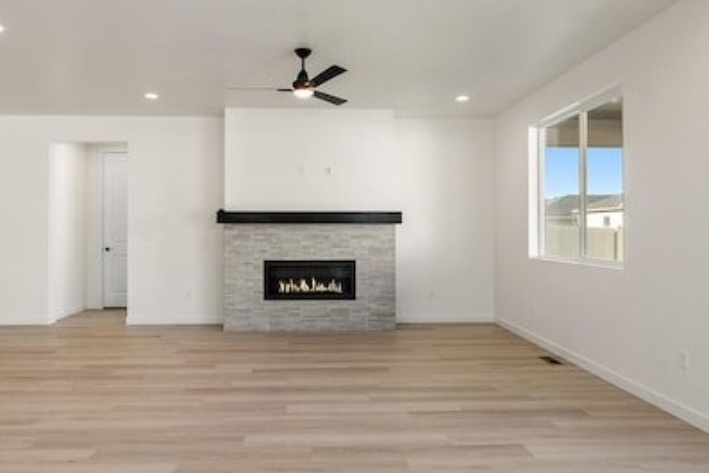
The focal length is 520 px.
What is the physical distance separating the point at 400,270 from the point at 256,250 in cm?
188

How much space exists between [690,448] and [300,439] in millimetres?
2123

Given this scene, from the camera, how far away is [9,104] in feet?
19.0

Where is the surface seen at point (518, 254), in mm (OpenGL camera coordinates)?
(1854, -192, -5995)

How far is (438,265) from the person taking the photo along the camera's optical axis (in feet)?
22.3

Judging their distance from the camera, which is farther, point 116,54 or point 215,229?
point 215,229

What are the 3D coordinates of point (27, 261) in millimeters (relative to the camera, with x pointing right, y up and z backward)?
(-4107, -306, -6383)

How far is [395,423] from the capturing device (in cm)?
327

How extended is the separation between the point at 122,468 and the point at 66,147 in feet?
18.3

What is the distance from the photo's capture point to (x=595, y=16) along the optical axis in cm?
350

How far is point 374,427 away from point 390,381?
1.00 metres

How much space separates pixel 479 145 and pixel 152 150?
13.8ft

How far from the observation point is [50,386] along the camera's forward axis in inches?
155

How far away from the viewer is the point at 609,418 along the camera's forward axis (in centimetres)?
339

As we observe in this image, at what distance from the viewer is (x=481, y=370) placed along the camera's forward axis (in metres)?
4.51

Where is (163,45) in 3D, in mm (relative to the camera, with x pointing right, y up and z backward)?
(-1482, 1480, -3902)

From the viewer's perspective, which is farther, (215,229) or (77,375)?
(215,229)

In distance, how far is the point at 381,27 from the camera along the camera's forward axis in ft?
11.8

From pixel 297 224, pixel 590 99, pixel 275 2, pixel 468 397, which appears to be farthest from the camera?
pixel 297 224

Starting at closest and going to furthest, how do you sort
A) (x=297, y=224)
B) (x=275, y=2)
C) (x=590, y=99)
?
(x=275, y=2)
(x=590, y=99)
(x=297, y=224)

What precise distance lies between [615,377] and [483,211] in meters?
3.07

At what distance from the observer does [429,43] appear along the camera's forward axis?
156 inches

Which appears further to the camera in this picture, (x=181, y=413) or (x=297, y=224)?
(x=297, y=224)
